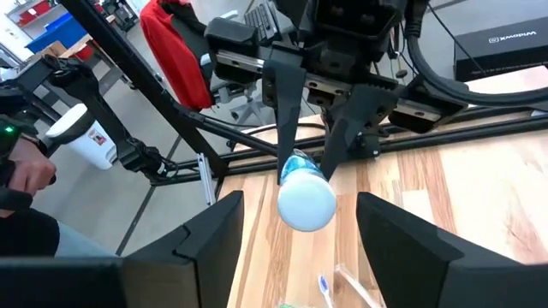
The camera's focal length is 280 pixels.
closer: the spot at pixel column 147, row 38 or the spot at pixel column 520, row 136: The spot at pixel column 520, row 136
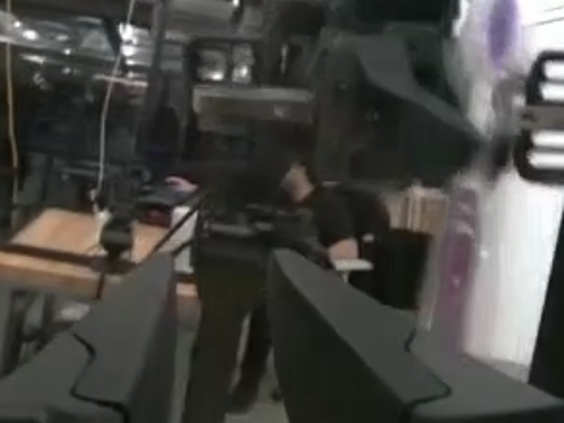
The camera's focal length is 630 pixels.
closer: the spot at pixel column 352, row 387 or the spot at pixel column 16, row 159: The spot at pixel column 352, row 387
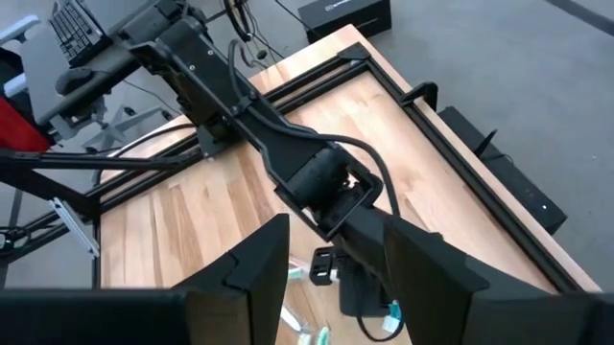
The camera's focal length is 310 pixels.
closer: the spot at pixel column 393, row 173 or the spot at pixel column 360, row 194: The spot at pixel column 360, row 194
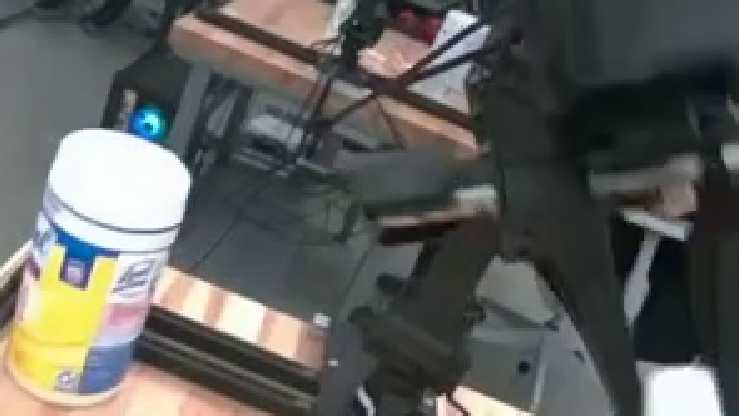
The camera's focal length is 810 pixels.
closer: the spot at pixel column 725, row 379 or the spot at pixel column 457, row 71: The spot at pixel column 725, row 379
